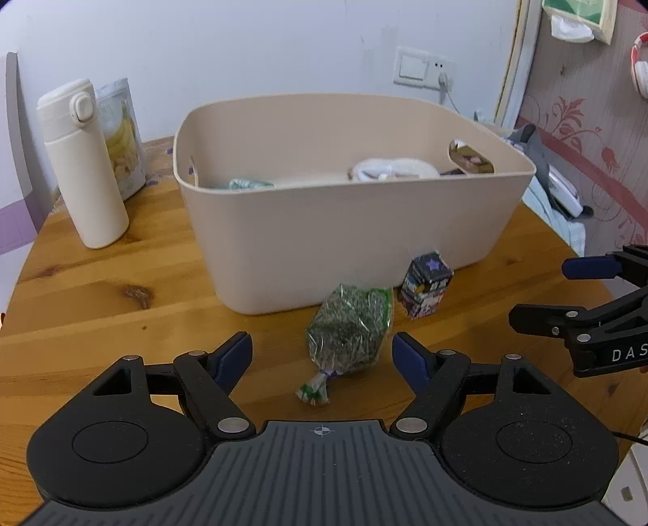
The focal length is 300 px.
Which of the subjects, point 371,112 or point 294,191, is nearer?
point 294,191

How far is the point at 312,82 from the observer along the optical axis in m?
0.52

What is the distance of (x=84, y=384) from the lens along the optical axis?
0.17 meters

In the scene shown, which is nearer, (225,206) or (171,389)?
(171,389)

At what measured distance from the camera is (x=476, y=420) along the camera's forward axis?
5.8 cm

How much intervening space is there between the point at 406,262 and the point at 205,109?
0.24 m

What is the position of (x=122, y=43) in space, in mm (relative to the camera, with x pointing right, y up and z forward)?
(-347, 387, 327)

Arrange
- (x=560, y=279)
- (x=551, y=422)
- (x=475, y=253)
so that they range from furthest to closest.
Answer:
(x=560, y=279)
(x=475, y=253)
(x=551, y=422)

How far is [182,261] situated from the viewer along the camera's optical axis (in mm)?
263

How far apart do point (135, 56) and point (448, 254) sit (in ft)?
1.89

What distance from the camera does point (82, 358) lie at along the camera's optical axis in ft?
0.59

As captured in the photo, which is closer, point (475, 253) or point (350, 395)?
point (350, 395)

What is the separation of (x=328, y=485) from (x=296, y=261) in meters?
0.14

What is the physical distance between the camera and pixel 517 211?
0.38 metres

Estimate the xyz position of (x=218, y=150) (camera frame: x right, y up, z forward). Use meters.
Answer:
(-0.111, 0.123, 0.292)

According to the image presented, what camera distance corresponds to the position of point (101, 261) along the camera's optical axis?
0.837 feet

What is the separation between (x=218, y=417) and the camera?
2.49 inches

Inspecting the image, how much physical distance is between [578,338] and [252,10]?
61.5 cm

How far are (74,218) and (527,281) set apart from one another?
1.610ft

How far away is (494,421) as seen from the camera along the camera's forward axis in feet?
0.18

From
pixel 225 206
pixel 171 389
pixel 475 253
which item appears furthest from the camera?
pixel 475 253

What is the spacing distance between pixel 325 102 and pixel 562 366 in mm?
365

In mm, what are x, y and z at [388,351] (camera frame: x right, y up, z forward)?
(48, -63, 214)
